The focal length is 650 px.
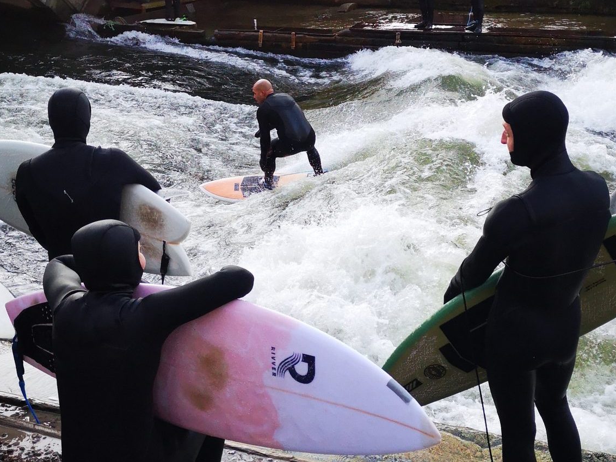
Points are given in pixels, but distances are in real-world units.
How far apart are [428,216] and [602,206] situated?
3.57m

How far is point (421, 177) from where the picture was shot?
6279mm

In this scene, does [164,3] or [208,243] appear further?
[164,3]

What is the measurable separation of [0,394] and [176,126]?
261 inches

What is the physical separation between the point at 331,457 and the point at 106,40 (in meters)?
14.3

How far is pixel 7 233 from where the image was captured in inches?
243

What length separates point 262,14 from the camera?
16627 millimetres

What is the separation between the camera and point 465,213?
5.63 m

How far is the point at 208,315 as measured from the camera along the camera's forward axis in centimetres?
200

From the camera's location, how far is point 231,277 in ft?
5.77

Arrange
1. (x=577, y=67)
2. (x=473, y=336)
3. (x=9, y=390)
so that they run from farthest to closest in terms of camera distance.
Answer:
(x=577, y=67) → (x=9, y=390) → (x=473, y=336)

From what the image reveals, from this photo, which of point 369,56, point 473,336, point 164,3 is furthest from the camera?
point 164,3

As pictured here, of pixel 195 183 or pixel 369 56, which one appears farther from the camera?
pixel 369 56

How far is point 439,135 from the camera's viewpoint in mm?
7291

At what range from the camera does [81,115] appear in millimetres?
2750

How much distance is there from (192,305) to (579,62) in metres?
10.4

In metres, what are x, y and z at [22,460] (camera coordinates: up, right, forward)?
(-0.88, -1.09, 2.54)

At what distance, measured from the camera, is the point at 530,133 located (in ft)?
6.33

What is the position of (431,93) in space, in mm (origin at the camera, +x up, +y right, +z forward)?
(1913, 1713, 8966)

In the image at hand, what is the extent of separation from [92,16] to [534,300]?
17.1m

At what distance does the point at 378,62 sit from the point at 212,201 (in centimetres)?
601

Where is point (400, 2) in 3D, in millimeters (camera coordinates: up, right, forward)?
(5493, 2237, 15575)
